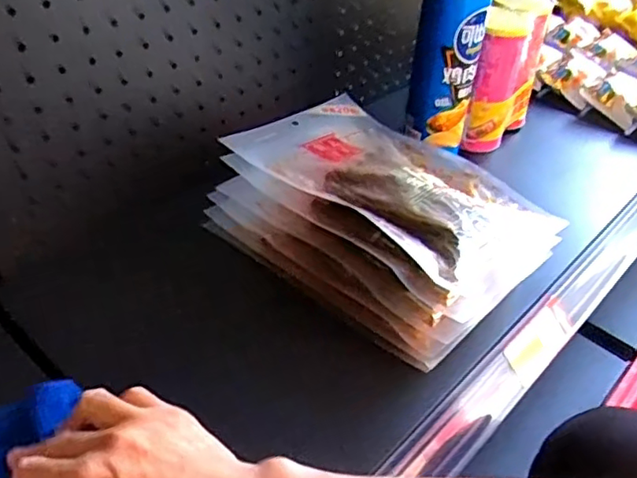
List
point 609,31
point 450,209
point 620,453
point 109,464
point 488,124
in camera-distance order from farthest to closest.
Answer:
point 609,31, point 488,124, point 450,209, point 620,453, point 109,464

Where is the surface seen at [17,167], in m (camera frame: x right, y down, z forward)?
(-0.231, -0.055, 0.493)

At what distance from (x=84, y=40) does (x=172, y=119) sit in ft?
0.36

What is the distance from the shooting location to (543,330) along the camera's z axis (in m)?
0.53

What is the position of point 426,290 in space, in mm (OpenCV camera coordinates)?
(82, 39, 461)

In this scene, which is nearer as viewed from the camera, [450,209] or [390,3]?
[450,209]

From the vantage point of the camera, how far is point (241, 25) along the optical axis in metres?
0.58

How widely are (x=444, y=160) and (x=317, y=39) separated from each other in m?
0.21

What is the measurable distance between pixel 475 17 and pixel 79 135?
14.37 inches

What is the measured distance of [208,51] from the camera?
56.9 centimetres

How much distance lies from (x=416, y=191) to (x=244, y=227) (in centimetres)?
16.3

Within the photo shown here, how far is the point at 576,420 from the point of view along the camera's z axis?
0.42 m

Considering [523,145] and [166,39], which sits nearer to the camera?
[166,39]

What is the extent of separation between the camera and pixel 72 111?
0.50m

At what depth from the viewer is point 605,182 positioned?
2.336 ft

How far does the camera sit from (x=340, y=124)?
0.60 m

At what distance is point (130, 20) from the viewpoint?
1.651ft

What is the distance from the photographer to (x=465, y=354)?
50.6 centimetres

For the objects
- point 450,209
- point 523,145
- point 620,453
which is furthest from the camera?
point 523,145

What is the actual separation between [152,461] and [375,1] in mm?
552

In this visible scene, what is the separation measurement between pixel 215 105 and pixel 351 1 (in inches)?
7.75

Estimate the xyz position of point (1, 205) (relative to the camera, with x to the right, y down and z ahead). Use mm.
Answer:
(-245, -26, 497)

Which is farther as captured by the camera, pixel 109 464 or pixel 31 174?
pixel 31 174
